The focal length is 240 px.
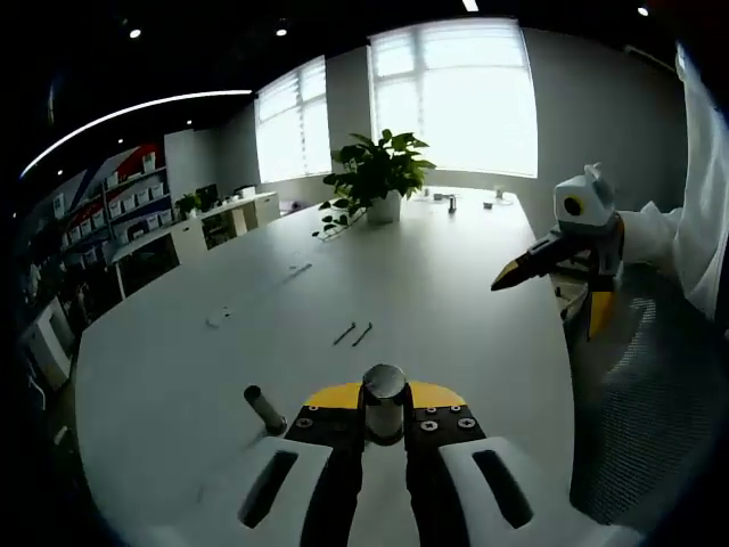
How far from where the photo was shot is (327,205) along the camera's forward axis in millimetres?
858

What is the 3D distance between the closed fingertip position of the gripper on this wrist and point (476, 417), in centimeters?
16.6

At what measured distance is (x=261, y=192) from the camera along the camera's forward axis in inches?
151.22

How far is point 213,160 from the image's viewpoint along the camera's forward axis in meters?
3.948

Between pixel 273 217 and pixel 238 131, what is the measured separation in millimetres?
2498

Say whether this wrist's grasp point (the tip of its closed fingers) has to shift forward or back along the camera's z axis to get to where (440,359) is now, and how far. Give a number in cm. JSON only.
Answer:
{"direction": "forward", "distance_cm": 18.1}

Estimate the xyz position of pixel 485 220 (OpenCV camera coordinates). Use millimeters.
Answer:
(429, -233, 893)

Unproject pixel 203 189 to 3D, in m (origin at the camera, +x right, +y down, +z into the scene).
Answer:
(-2.643, -1.322, 2.721)

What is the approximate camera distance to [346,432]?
0.069 metres

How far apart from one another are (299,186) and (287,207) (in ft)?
1.306

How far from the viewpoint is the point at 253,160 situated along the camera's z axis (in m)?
3.639

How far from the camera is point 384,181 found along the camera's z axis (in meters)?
0.779

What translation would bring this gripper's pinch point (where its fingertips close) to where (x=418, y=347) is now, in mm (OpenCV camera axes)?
(50, 37, 206)

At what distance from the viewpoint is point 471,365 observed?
0.281 m

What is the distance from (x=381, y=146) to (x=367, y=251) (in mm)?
435

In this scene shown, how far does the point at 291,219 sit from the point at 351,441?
1.210m

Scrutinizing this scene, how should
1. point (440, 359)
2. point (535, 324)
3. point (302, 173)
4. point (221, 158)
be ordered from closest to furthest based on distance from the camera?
point (440, 359), point (535, 324), point (302, 173), point (221, 158)

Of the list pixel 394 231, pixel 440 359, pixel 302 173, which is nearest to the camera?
pixel 440 359

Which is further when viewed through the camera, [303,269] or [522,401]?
[303,269]

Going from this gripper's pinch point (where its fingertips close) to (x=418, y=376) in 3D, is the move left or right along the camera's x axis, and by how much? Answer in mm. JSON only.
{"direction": "right", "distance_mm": 44}

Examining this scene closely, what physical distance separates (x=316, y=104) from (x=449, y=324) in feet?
11.502

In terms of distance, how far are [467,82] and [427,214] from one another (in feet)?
6.374

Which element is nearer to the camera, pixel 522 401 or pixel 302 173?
pixel 522 401

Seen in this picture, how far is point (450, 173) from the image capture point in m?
2.226

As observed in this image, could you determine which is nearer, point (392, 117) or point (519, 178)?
point (519, 178)

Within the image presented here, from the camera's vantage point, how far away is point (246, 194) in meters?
3.183

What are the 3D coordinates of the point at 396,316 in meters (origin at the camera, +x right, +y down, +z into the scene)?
(0.028, 0.062, 0.388)
